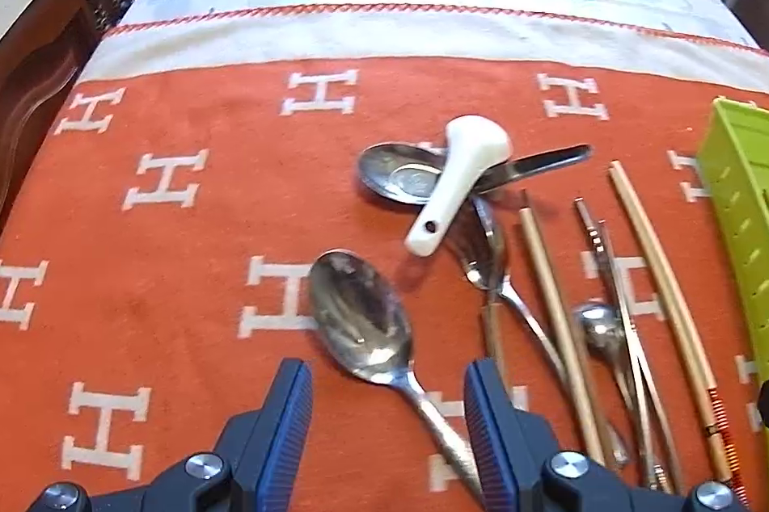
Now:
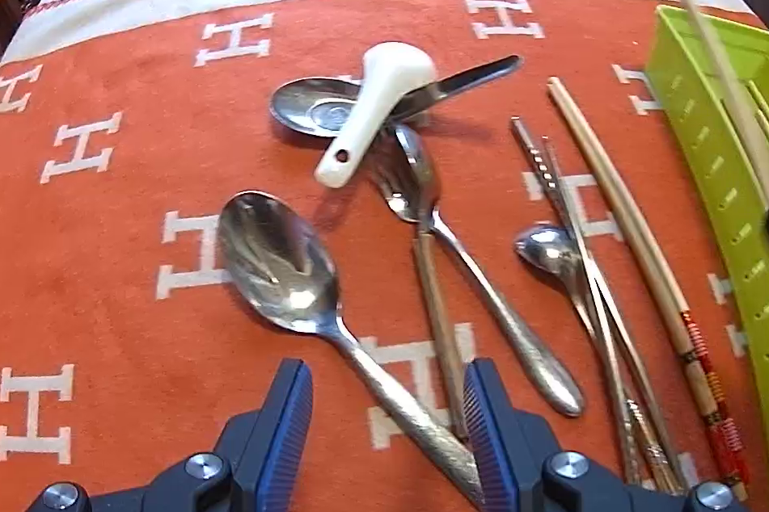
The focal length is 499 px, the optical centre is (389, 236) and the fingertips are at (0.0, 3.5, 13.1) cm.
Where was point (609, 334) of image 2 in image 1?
[644, 405]
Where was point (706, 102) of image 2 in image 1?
[749, 194]
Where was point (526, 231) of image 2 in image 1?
[580, 306]
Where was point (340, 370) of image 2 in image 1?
[407, 419]
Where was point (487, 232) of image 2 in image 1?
[547, 305]
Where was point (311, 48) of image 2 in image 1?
[393, 111]
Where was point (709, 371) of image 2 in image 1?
[728, 444]
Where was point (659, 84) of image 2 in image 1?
[709, 172]
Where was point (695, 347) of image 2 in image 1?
[718, 421]
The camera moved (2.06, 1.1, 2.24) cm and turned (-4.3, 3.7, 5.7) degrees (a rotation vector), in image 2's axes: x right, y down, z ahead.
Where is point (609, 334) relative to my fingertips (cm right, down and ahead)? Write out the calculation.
Same point in image 1: (644, 405)
Lens distortion: too large to triangulate
Depth by eye ≈ 19.3 cm
Right of the camera ≈ 9.3 cm
Down from the camera ≈ 4.1 cm
From the fingertips = (right, down, depth) - fingertips = (9.3, 4.1, 19.3) - (0.0, 3.5, 13.1) = (9.3, 0.6, 6.2) cm
Would the fingertips close on that exact spot? no
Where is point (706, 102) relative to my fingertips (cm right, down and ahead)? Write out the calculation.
Same point in image 1: (749, 194)
Lens distortion: too large to triangulate
Depth by eye ≈ 21.9 cm
Right of the camera ≈ 16.8 cm
Down from the camera ≈ -7.1 cm
From the fingertips = (right, down, depth) - fingertips = (16.8, -7.1, 21.9) - (0.0, 3.5, 13.1) = (16.8, -10.6, 8.8) cm
Would the fingertips close on that exact spot? no
